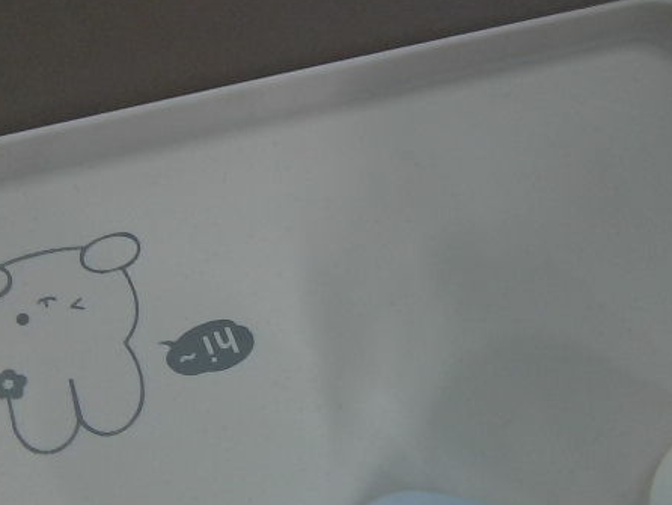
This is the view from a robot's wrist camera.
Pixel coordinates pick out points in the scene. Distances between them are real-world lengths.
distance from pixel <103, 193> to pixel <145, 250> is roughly 2.4cm
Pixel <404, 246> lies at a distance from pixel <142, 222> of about 8.8cm.
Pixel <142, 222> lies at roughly 22.7cm from the camera.
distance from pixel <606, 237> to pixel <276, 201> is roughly 11.5cm
